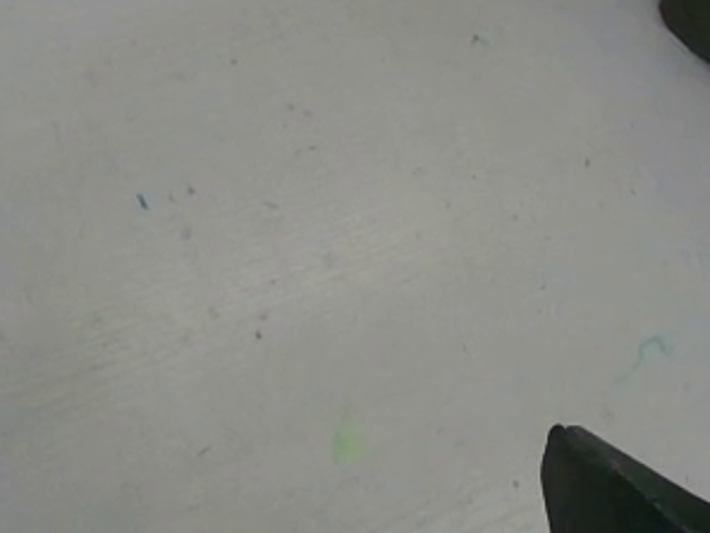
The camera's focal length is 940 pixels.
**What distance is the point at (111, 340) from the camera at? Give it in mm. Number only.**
320

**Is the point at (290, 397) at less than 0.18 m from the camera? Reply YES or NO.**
NO

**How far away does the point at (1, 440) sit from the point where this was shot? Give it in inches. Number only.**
11.9

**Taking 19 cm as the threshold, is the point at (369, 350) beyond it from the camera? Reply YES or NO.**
YES

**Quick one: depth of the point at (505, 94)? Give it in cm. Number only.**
39.5

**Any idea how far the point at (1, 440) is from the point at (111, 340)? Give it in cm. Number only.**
4.9

